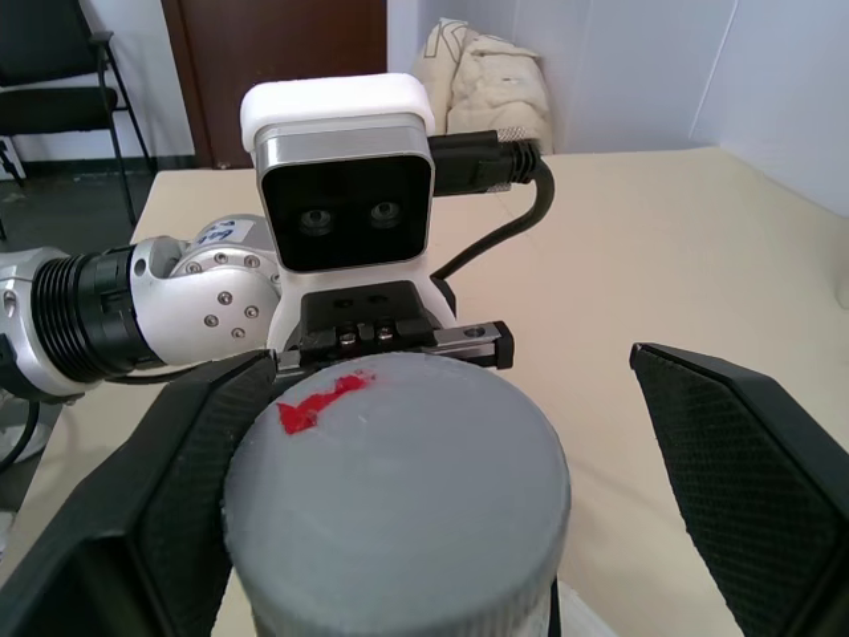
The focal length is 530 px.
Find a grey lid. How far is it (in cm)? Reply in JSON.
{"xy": [407, 516], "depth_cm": 6.6}
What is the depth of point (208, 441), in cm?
7.0
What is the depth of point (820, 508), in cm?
5.8
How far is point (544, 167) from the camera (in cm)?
14.7
